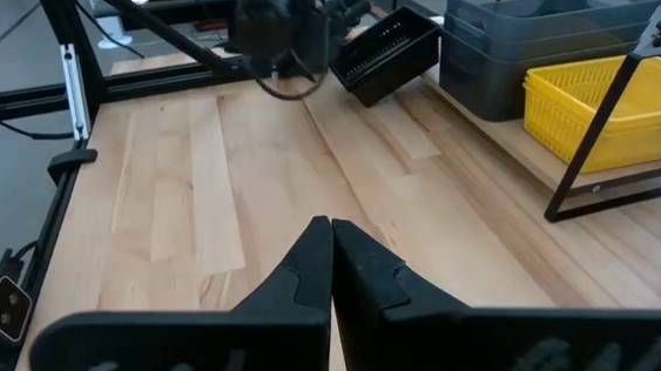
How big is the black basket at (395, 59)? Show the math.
Real size: about 15.5 cm
Opposite edges: (344, 86), (434, 23)
Apparent size = sqrt((434 - 344)^2 + (86 - 23)^2) = 110 px
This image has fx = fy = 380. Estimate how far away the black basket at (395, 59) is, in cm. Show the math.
Distance = focal length * real size / apparent size = 380 * 15.5 / 110 = 53.5 cm
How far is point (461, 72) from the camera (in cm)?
48.3
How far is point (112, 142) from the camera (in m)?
0.555
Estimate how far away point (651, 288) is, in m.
0.329
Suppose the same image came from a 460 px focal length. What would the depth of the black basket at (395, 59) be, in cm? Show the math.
Distance = focal length * real size / apparent size = 460 * 15.5 / 110 = 64.8 cm
